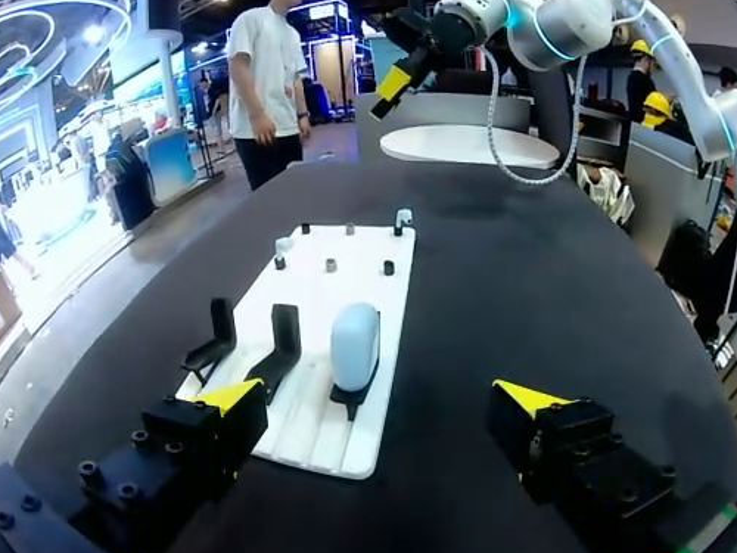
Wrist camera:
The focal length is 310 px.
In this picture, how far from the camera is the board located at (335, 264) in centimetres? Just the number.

31.5

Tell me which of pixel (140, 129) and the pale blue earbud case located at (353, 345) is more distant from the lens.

pixel (140, 129)

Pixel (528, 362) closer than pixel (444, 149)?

Yes

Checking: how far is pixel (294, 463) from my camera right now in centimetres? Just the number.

15.6

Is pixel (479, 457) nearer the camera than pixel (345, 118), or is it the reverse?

pixel (479, 457)

